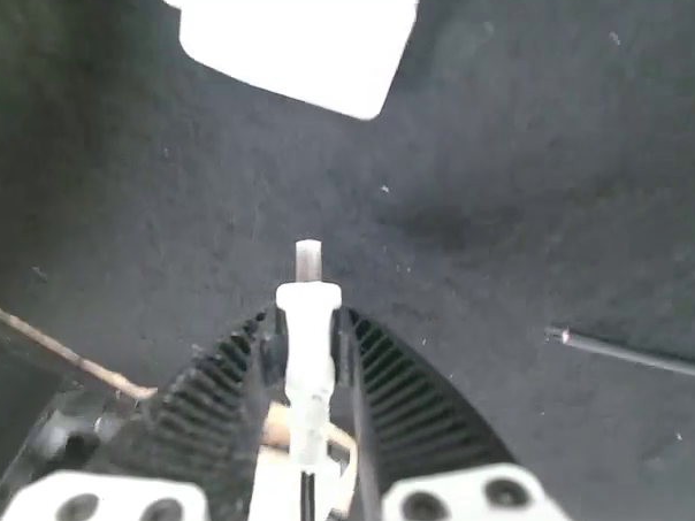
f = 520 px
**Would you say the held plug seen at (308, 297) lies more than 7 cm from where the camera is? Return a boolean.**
True

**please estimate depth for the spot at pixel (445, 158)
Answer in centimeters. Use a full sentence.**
Along the camera's viewing axis, the spot at pixel (445, 158) is 15.2 cm out.

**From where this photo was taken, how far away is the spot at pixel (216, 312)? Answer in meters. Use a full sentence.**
The distance from the camera to the spot at pixel (216, 312) is 0.202 m.

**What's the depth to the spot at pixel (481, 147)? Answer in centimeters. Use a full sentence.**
The spot at pixel (481, 147) appears at a camera distance of 14.9 cm.

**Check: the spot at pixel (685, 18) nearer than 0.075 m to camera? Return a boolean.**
False

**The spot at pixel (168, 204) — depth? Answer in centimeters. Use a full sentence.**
The spot at pixel (168, 204) appears at a camera distance of 17.1 cm.

